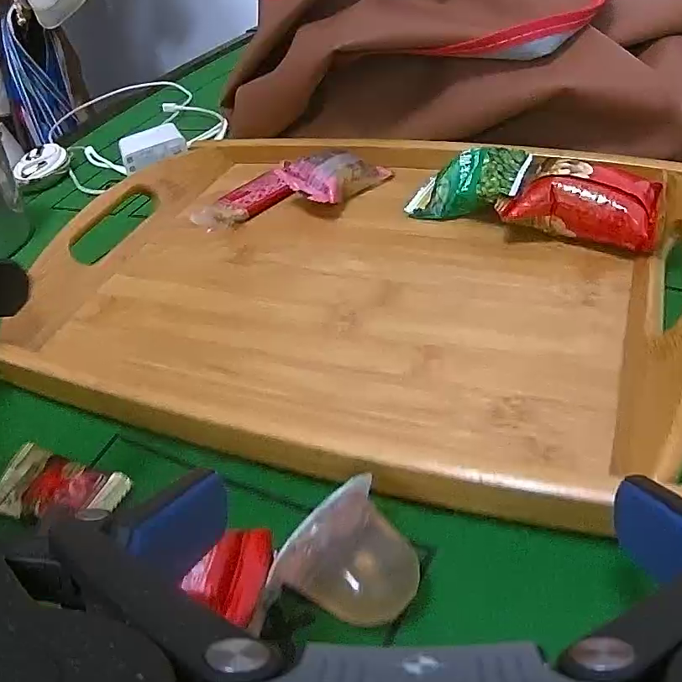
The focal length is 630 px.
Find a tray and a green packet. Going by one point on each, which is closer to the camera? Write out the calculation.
Tray: at (488, 367), depth ≈ 26.3 cm
Green packet: at (483, 174), depth ≈ 33.8 cm
Depths: 26.3 < 33.8
Closer to the camera: tray
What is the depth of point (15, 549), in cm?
7.5
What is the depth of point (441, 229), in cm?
35.0
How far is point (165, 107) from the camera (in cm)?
60.9
